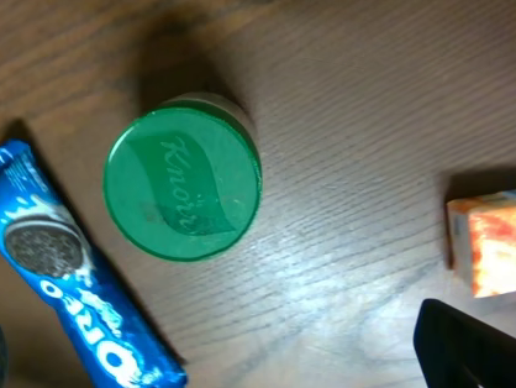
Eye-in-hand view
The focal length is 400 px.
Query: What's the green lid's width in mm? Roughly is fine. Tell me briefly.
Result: 65 mm or so.
